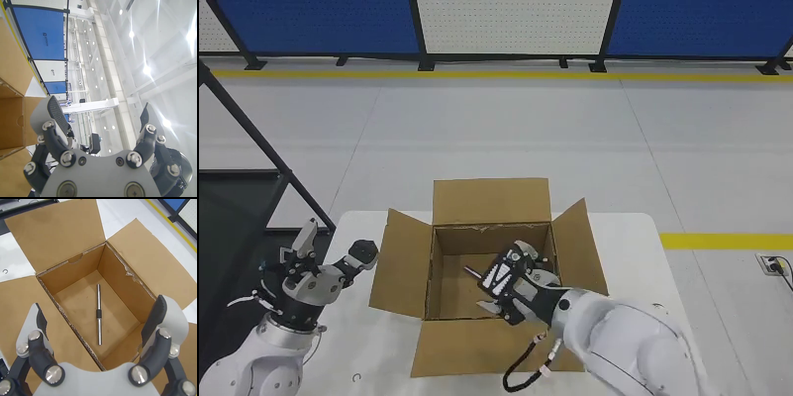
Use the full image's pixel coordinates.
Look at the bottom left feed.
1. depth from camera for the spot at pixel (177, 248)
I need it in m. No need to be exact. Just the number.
1.56
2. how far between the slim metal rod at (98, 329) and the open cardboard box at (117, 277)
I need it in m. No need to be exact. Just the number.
0.19
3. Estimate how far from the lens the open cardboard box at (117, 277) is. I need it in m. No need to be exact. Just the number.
0.40
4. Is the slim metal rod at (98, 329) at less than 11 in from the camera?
no
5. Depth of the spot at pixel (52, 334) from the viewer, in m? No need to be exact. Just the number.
0.22
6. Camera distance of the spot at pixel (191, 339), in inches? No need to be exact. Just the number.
9
